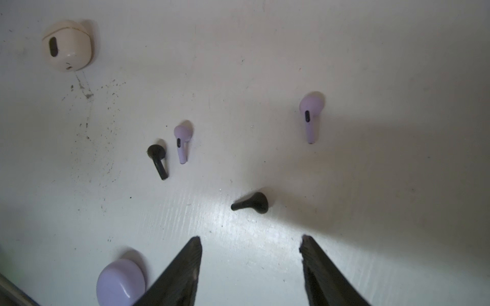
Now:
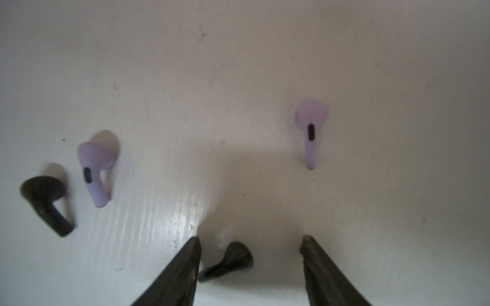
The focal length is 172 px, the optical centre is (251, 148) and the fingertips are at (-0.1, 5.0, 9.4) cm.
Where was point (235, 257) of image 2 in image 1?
[258, 199]
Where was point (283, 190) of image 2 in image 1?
[292, 159]
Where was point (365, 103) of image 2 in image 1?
[353, 95]
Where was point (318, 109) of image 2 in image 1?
[314, 100]
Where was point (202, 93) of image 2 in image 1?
[241, 96]
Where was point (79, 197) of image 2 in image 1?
[172, 158]
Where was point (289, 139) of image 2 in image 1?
[296, 123]
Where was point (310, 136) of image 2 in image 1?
[306, 118]
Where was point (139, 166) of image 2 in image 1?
[203, 141]
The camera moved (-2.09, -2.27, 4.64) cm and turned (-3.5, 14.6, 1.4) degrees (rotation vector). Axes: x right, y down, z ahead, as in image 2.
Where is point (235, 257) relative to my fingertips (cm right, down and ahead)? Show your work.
Match in image 1: (258, 199)
Lens distortion: small
Without the rotation = (258, 199) rotated by (3.5, -14.6, -1.4) degrees = (215, 189)
Shift in y = 189 − 257 = -68 px
Pixels from centre = 189 − 148 = 41 px
Depth = (focal length × move down − pixels from centre × move ahead) / shift = (172 × (-2.27) − 41 × 4.64) / (-68) = (-390.44 − 190.24) / (-68) = -580.68 / (-68) = 8.5 cm
Right of the camera ≈ -0.8 cm
Down from the camera ≈ 5.1 cm
Offset = (right, down, depth) − fingertips = (-0.8, 5.1, 8.5) − (-0.1, 5.0, 9.4) = (-0.7, 0.1, -0.9) cm
Between the fingers? yes
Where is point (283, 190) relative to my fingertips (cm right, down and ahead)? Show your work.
Match in image 1: (292, 159)
Lens distortion: small
Without the rotation = (292, 159) rotated by (3.5, -14.6, -1.4) degrees = (247, 148)
Shift in y = 148 − 190 = -42 px
Pixels from centre = 148 − 148 = 0 px
Depth = (focal length × move down − pixels from centre × move ahead) / shift = (172 × (-2.27) − 0 × 4.64) / (-42) = (-390.44 − 0) / (-42) = -390.44 / (-42) = 9.3 cm
Right of the camera = (x − centre x) × depth / focal length = (283 − 251) × 9.3 / 172 = 1.7 cm
Down from the camera = (y − centre y) × depth / focal length = (190 − 148) × 9.3 / 172 = 2.3 cm
Offset = (right, down, depth) − fingertips = (1.7, 2.3, 9.3) − (-0.1, 5.0, 9.4) = (1.8, -2.7, -0.1) cm
Between the fingers? no
